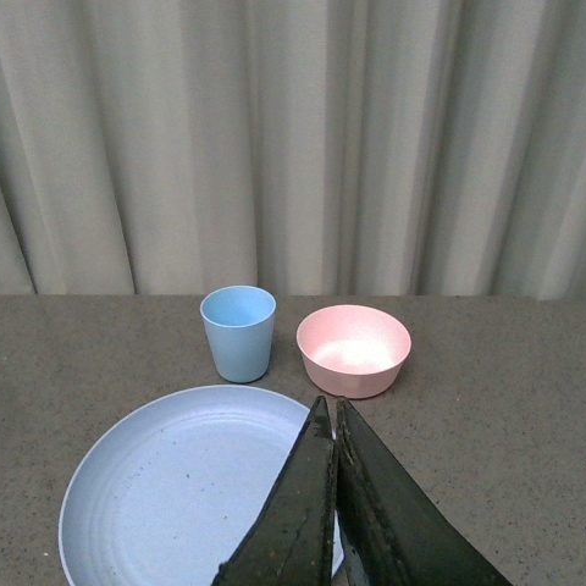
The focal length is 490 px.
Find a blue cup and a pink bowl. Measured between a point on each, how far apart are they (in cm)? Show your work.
Blue cup: at (238, 314), depth ≈ 53.2 cm
Pink bowl: at (355, 347), depth ≈ 55.8 cm
Offset across the image ≈ 13.8 cm
Depth offset = 55.8 - 53.2 = 2.6 cm
Total distance = √(offset across the image² + depth offset²) = √(13.8² + 2.6²) = 14.0 cm
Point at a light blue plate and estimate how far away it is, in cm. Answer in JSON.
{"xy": [165, 495], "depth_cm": 39.1}
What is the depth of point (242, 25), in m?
0.513
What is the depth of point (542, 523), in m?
0.374
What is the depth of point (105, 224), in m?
0.619
